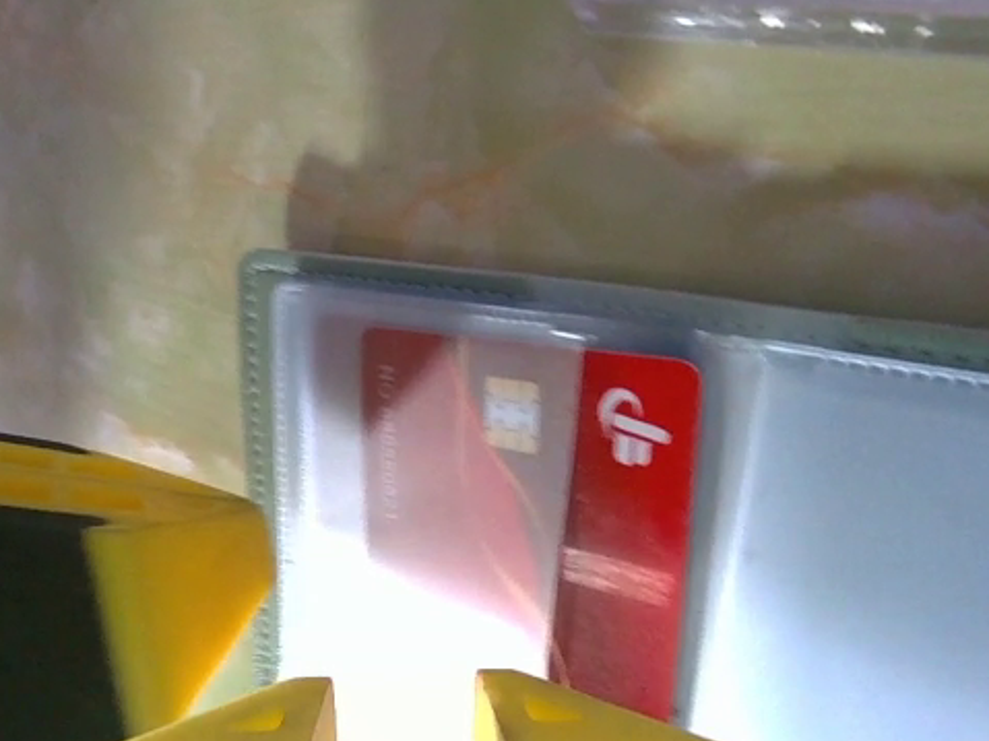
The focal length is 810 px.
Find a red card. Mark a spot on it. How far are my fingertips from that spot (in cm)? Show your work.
Where the fingertips would meet: at (405, 712), depth ≈ 9.3 cm
Red card: at (632, 521), depth ≈ 11.4 cm
Forward = object depth − fingertip depth = 11.4 − 9.3 = 2.1 cm
Right of the fingertips ≈ 3.3 cm
Down from the fingertips ≈ -1.9 cm
Straight-line distance = √(forward² + right² + down²) = √(2.1² + 3.3² + (-1.9)²) = 4.3 cm
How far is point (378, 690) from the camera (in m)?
0.16
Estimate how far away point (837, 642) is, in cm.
10.1
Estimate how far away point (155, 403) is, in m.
0.19
